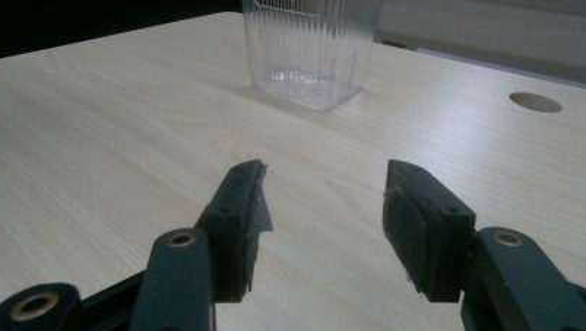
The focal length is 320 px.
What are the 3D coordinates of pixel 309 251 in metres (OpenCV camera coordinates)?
(0.009, 0.047, 0.175)

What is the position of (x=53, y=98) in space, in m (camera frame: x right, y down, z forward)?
(-0.233, -0.066, 0.308)

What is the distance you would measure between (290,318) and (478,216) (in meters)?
0.135

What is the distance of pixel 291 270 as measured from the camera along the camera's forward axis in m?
0.166

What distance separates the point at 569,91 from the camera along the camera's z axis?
35.9 cm

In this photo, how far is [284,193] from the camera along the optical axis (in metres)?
0.211

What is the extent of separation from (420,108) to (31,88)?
0.397 m

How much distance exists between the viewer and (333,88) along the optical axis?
29.0cm

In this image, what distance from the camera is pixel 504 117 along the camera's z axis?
0.304 meters

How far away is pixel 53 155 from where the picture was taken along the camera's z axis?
0.778ft

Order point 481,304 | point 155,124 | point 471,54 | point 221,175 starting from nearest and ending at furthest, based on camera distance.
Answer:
point 481,304
point 221,175
point 155,124
point 471,54

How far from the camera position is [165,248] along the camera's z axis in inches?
2.52

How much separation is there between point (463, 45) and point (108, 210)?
1.421 m

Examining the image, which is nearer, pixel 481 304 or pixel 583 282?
pixel 481 304

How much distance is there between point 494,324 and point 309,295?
103 millimetres

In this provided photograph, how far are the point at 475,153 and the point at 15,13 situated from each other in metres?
0.765

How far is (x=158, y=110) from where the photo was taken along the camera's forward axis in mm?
295

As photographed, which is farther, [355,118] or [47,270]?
[355,118]

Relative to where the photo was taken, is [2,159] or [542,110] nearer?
[2,159]

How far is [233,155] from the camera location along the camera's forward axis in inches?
9.55

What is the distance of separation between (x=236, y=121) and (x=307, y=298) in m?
0.176

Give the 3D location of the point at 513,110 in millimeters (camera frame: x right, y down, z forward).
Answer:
(223, -56, 317)

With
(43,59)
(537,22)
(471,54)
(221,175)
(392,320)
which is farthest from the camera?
(471,54)
